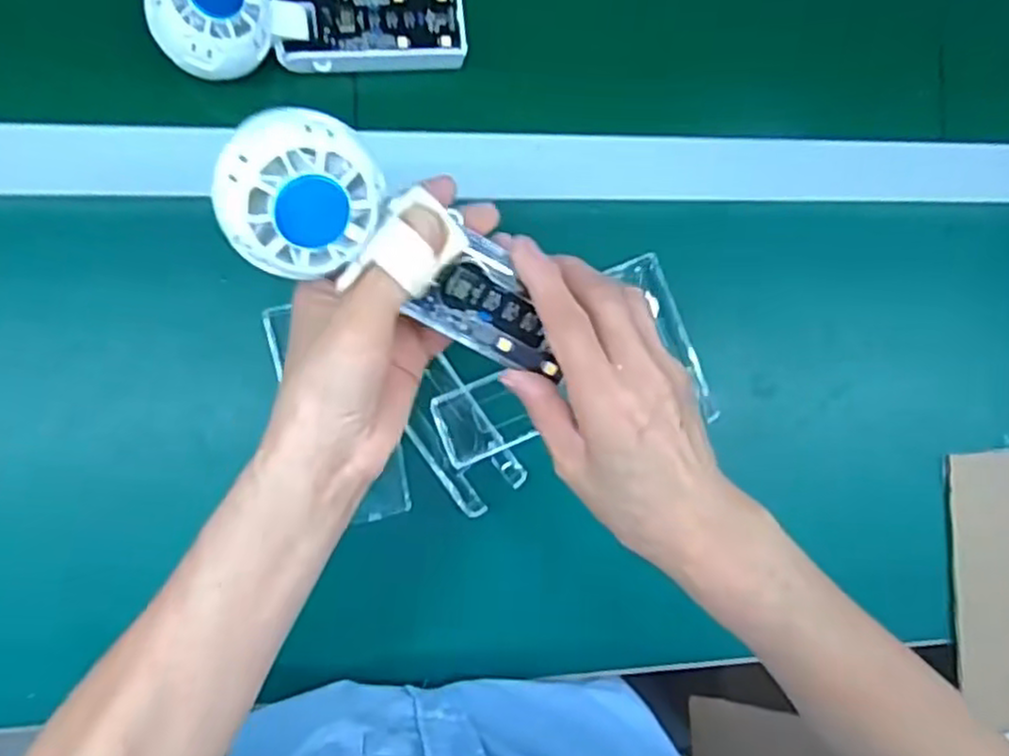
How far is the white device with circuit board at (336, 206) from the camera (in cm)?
29.8
